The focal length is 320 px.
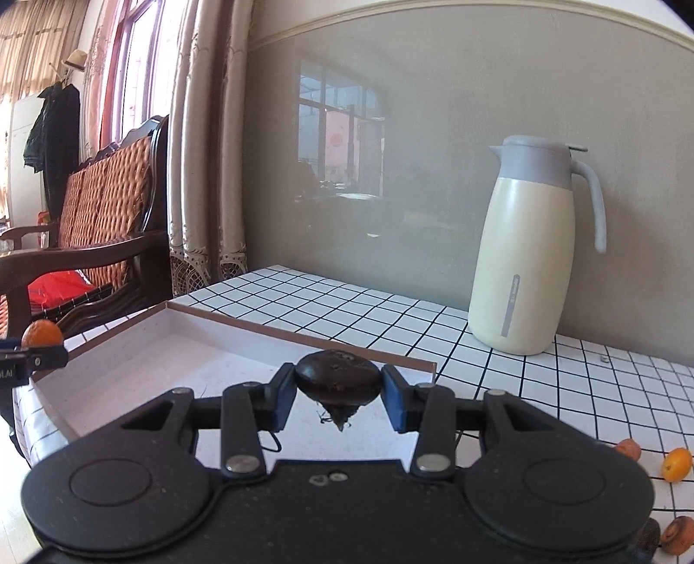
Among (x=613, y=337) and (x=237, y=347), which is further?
(x=613, y=337)

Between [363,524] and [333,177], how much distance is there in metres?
0.610

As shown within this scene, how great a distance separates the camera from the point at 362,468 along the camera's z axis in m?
0.056

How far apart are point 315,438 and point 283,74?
70.4cm

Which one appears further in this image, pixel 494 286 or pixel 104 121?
pixel 104 121

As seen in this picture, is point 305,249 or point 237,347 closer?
point 237,347

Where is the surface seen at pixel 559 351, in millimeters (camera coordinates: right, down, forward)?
(305, 78, 367)

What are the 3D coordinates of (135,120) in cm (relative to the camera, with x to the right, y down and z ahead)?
(-127.0, -108.5, 150.0)

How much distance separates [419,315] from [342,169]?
307mm

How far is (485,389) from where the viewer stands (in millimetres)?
307

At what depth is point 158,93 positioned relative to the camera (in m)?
1.092

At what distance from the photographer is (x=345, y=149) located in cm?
56.4

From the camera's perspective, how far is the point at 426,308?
500 mm

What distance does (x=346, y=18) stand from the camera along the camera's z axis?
0.473 m

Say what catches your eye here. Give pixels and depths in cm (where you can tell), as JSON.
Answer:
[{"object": "dark brown water chestnut", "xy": [337, 382]}, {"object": "checked tablecloth", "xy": [347, 304], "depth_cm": 50.6}, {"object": "cream thermos jug", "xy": [525, 260], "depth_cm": 32.8}]

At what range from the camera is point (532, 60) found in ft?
1.101

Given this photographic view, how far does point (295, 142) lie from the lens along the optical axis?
619 millimetres

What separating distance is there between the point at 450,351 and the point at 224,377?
265 millimetres
